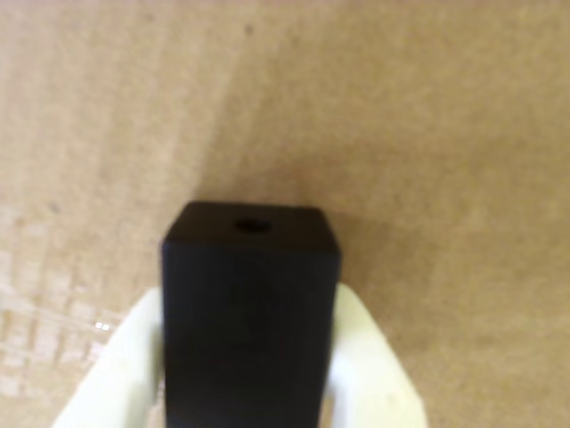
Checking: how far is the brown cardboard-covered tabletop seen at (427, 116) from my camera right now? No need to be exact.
4 inches
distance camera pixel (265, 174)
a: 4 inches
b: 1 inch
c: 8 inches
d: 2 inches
a
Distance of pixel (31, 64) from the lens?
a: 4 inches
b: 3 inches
a
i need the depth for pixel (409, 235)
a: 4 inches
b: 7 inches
a
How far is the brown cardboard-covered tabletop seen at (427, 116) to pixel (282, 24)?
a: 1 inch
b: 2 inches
a
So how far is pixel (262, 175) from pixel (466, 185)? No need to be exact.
1 inch
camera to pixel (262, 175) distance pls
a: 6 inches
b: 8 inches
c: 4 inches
c
